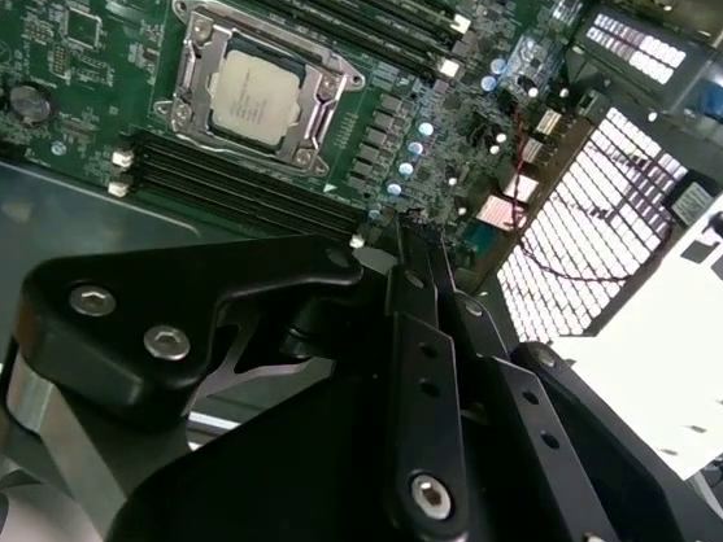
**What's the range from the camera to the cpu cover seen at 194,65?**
269 mm

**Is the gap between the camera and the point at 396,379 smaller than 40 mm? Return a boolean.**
false

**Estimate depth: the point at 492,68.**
266 mm

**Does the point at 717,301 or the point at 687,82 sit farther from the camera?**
the point at 717,301

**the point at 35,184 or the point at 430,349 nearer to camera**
the point at 430,349

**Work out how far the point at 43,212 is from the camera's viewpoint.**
285 mm

